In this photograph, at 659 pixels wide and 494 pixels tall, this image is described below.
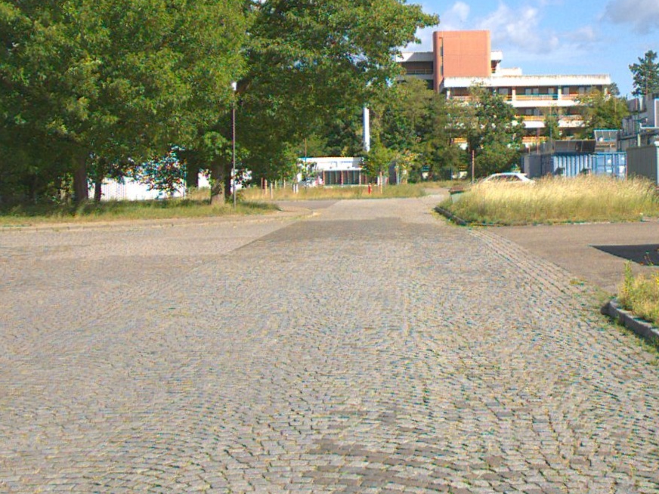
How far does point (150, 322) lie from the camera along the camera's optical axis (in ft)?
44.9

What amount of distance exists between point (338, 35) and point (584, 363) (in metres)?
42.8

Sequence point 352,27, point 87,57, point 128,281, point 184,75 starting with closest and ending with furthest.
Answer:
1. point 128,281
2. point 87,57
3. point 184,75
4. point 352,27

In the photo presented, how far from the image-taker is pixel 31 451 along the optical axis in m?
7.31

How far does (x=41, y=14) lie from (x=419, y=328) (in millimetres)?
34523

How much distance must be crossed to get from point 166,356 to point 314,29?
138 ft

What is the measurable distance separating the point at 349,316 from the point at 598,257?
10.4 meters

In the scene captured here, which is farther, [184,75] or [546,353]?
[184,75]

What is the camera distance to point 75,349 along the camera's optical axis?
11.8 metres

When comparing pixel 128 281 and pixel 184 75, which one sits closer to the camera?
pixel 128 281

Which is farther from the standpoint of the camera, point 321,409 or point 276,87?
point 276,87

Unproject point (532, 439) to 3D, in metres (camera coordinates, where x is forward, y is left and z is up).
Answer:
(7.19, -1.20, -1.08)

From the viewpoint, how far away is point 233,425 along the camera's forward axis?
7691mm

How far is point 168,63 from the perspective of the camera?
40.0m

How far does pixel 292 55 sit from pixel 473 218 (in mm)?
14939

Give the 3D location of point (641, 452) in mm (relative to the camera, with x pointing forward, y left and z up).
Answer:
(6901, -1768, -1116)

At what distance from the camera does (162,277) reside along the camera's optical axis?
1977cm

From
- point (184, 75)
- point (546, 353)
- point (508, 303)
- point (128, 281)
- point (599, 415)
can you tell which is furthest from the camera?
point (184, 75)

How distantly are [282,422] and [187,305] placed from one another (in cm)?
776

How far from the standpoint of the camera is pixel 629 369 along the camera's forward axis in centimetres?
1009

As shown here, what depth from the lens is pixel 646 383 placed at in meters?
9.32

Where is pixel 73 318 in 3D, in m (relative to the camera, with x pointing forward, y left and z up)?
(14.18, 2.90, -0.77)

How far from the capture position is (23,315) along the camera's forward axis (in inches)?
579
